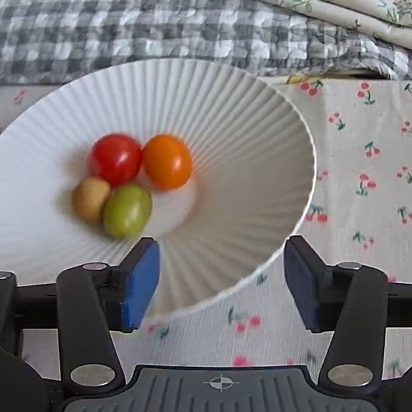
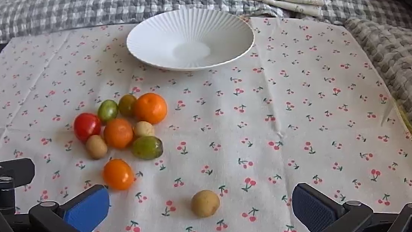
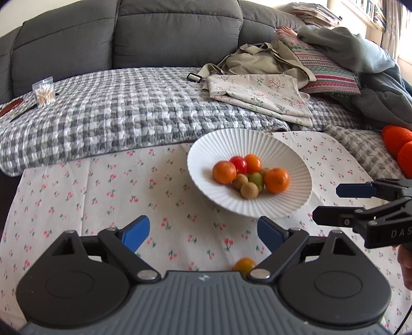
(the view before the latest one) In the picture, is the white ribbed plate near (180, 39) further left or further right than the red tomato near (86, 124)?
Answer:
right
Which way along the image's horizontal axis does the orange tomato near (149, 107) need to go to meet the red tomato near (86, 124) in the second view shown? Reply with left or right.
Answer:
left
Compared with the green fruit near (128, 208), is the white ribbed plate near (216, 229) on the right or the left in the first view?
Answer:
right
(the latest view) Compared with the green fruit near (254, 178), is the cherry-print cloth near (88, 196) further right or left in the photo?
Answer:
left
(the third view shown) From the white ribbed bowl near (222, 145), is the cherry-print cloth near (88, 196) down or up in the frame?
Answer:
down
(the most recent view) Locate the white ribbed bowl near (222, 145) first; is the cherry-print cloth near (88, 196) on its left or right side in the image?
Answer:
left
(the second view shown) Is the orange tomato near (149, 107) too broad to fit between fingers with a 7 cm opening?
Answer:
nope
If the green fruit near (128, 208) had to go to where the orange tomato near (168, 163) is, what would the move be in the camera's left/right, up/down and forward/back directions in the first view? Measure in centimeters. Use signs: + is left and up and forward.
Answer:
[-2.0, 2.5, 2.5]
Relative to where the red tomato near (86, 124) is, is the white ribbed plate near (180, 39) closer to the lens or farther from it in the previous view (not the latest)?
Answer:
farther
